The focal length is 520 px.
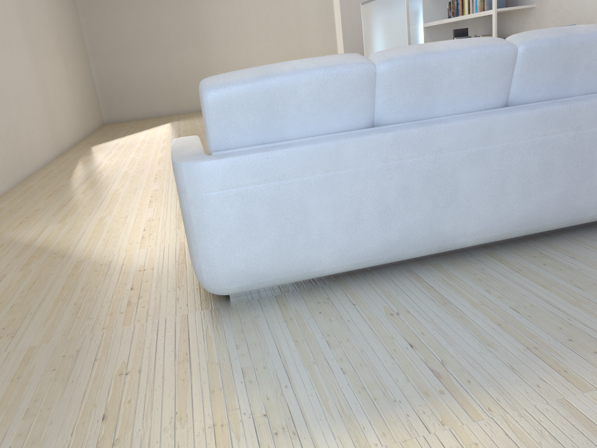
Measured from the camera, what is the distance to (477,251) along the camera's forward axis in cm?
219

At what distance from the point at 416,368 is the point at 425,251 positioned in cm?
70

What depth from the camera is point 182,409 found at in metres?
1.40

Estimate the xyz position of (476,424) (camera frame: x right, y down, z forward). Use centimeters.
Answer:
(42, 47, 121)

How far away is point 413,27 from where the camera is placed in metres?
6.57

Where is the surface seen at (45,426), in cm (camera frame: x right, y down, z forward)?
(-69, 55, 140)

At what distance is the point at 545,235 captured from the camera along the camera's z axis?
2.26 m

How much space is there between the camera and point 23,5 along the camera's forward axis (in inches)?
260

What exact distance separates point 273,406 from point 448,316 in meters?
0.68

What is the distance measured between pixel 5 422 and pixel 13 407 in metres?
0.07

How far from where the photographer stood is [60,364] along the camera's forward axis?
1702 millimetres

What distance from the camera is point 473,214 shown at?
2038 mm

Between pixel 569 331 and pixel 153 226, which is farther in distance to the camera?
pixel 153 226

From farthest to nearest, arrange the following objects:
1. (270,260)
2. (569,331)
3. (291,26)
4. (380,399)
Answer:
(291,26)
(270,260)
(569,331)
(380,399)

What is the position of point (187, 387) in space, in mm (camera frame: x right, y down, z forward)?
(-322, 472, 1497)

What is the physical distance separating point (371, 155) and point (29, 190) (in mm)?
4029

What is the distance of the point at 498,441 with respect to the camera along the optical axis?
1152 mm

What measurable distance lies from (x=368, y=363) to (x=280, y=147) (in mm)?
788

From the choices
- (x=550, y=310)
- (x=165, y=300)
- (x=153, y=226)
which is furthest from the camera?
(x=153, y=226)

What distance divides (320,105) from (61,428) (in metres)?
1.31

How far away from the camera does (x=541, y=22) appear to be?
16.9ft

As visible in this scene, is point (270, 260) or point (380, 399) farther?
point (270, 260)

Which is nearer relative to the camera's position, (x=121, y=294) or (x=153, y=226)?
(x=121, y=294)
